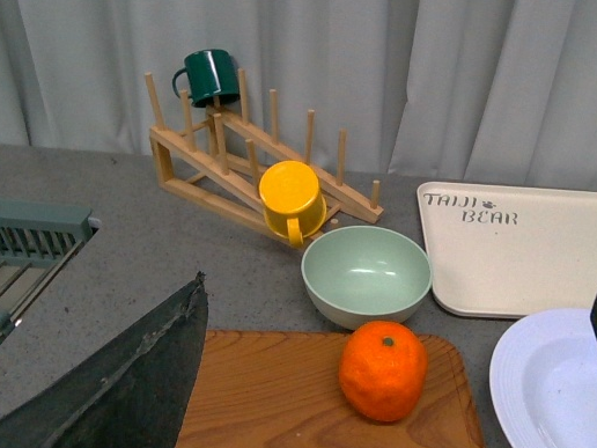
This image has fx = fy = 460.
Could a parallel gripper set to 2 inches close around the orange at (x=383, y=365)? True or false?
False.
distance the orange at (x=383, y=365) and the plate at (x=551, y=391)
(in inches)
Estimated: 7.0 inches.
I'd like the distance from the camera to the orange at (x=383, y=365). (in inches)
Around 14.0 inches.
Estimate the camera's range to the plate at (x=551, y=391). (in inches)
16.6 inches from the camera.
